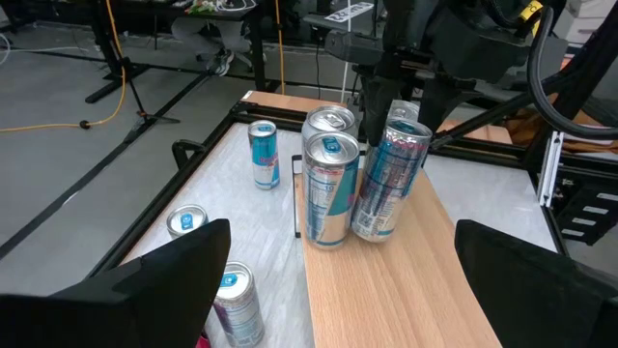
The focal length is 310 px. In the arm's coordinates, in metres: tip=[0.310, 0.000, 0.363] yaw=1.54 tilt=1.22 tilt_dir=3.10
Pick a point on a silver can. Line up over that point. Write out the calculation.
Silver can: at (393, 160)
Going straight down, the gripper lands: below the picture
Offset right in the picture ≈ 0.070 m
Offset up in the picture ≈ 0.165 m
Picture right, in the arm's axes = (cos(yaw), sin(yaw)) = (cos(1.54), sin(1.54)) = (0.031, 1.000)
Picture up, in the arm's axes = (-sin(yaw), cos(yaw)) = (-1.000, 0.031)
Move = offset right × picture right + offset up × picture up = 0.070 × (0.031, 1.000) + 0.165 × (-1.000, 0.031) = (-0.163, 0.075) m
Target = tip + move = (0.310, 0.000) + (-0.163, 0.075) = (0.147, 0.075) m
Distance to move = √((-0.163)² + 0.075²) = 0.179 m
Lined up to begin with (within 0.02 m)? 0.179 ≥ 0.02, so no
